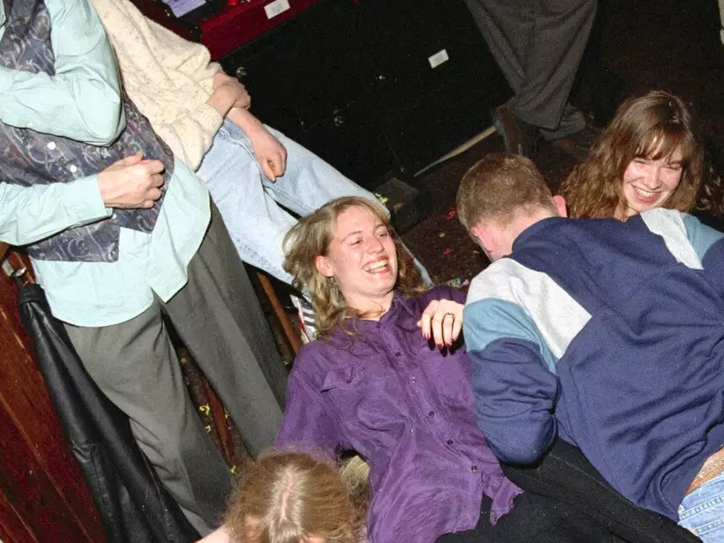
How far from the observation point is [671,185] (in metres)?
2.42

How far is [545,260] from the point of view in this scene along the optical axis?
6.36 feet

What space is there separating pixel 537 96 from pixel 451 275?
876 mm

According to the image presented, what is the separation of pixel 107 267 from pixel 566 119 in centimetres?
230

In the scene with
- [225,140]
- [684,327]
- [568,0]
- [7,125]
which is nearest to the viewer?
[684,327]

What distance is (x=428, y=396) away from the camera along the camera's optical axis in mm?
2154

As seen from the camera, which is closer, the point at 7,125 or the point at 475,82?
the point at 7,125

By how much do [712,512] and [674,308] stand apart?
1.35 feet

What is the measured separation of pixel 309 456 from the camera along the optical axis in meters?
2.01

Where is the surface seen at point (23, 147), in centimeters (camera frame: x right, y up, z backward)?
(-81, 29, -224)

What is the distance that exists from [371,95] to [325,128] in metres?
0.25

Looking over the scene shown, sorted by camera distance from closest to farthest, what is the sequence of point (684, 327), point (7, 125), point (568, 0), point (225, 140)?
point (684, 327)
point (7, 125)
point (225, 140)
point (568, 0)

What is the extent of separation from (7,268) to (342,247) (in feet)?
3.30

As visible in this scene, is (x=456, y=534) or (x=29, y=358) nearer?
(x=456, y=534)

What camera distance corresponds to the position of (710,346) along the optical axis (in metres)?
1.84

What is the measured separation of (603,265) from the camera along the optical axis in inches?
74.4

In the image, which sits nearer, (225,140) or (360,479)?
(360,479)

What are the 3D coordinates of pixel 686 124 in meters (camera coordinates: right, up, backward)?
(0.83, 0.37, -2.39)

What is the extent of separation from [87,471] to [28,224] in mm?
724

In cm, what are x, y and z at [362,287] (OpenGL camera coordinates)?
(0, -4, -229)

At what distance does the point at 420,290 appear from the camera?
7.88 ft

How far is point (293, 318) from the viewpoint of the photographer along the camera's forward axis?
350cm

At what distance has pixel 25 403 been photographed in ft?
8.11
